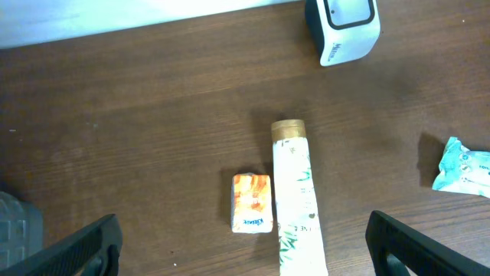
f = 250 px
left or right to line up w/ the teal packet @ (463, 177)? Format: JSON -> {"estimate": "right"}
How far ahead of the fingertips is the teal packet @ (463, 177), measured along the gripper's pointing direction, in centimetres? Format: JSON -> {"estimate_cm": 21.8}
